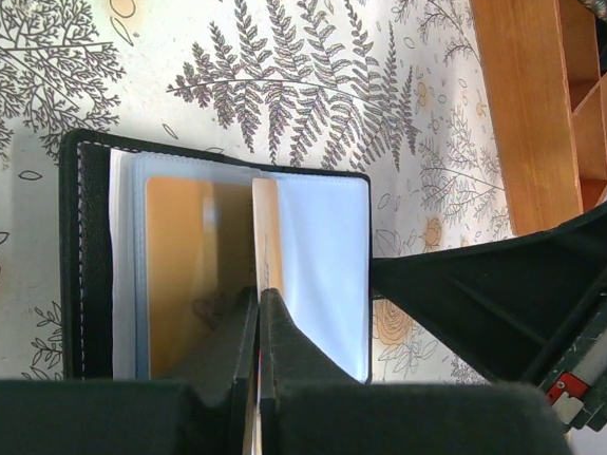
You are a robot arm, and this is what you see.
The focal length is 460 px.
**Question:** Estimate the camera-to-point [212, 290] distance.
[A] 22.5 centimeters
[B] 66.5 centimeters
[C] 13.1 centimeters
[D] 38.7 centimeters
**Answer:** C

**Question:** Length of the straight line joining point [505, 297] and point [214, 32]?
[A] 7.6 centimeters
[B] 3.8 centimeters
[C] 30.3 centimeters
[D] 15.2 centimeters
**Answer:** D

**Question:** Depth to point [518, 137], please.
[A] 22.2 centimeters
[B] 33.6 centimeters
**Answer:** B

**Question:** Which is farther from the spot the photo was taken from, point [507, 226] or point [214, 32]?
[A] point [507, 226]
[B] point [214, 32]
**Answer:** A

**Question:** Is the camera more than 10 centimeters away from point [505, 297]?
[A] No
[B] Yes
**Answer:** B

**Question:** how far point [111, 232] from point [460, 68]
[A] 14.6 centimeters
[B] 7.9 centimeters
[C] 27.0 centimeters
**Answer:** C

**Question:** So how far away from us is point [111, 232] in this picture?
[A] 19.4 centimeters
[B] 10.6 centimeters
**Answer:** B

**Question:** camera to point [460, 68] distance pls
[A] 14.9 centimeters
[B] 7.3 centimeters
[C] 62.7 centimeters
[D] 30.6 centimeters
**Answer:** D

